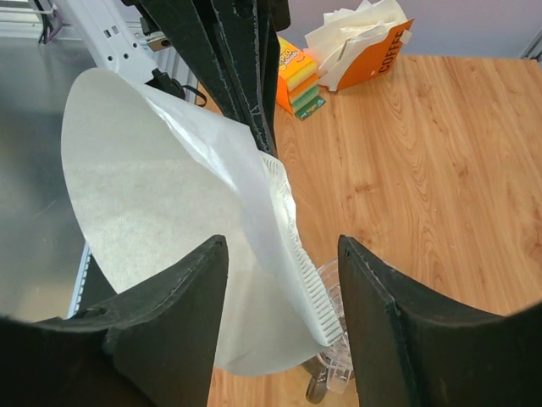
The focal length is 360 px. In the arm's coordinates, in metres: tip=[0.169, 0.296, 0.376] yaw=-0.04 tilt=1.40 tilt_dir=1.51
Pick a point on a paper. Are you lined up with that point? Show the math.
Paper: pixel (190, 180)
Where the gripper would land if it went straight down: (252, 357)
Offset right in the image ≈ -0.032 m
Offset up in the image ≈ 0.016 m
Image right, in the arm's axes = (cos(yaw), sin(yaw)) = (cos(-0.04), sin(-0.04)) = (0.999, -0.040)
Image up, in the arm's axes = (-sin(yaw), cos(yaw)) = (0.040, 0.999)
Move = offset right × image right + offset up × image up = -0.032 × (0.999, -0.040) + 0.016 × (0.040, 0.999) = (-0.031, 0.017) m
Target = tip + move = (0.169, 0.296) + (-0.031, 0.017) = (0.138, 0.313) m
Distance to move = √((-0.031)² + 0.017²) = 0.035 m
Lined up (within 0.02 m)? 0.035 ≥ 0.02, so no
